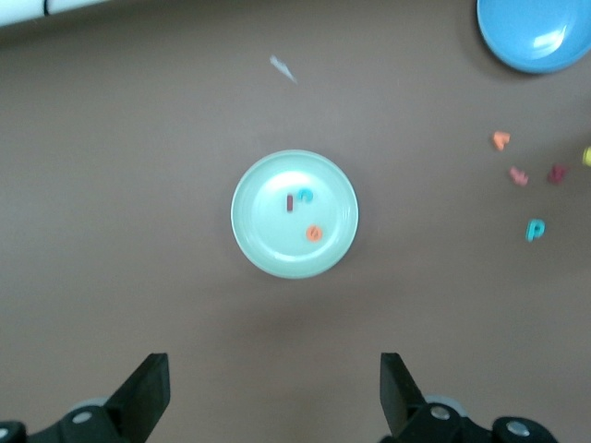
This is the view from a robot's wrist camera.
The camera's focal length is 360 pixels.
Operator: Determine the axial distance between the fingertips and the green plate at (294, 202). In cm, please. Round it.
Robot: 41 centimeters.
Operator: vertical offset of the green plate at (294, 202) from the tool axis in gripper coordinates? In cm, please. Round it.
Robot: Up: 6 centimeters.
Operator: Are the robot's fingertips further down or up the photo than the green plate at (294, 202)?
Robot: Down.
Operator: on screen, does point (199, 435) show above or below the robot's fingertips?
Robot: Below.
